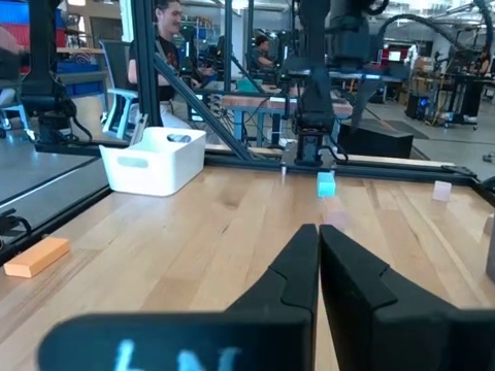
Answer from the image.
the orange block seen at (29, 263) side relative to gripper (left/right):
left
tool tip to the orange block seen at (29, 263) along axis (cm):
21
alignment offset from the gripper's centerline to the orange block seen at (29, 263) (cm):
left by 30 and down by 15
